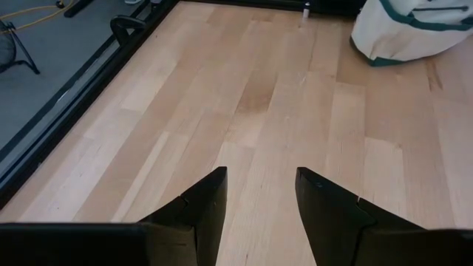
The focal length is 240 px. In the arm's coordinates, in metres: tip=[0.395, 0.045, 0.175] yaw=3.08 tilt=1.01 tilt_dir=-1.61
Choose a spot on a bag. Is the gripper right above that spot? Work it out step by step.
Bag: pixel (406, 29)
Where the gripper would land: (256, 258)
Gap right in the picture ≈ 0.238 m
Gap up in the picture ≈ 0.289 m
Picture right, in the arm's axes = (cos(yaw), sin(yaw)) = (cos(3.08), sin(3.08)) = (-0.998, 0.062)
Picture up, in the arm's axes = (-sin(yaw), cos(yaw)) = (-0.062, -0.998)
Move = gap right × picture right + gap up × picture up = 0.238 × (-0.998, 0.062) + 0.289 × (-0.062, -0.998) = (-0.255, -0.274) m
Goal = tip + move = (0.395, 0.045) + (-0.255, -0.274) = (0.140, -0.229) m
Length of the move = √((-0.255)² + (-0.274)²) = 0.374 m
Lined up (within 0.02 m)? 0.374 ≥ 0.02, so no
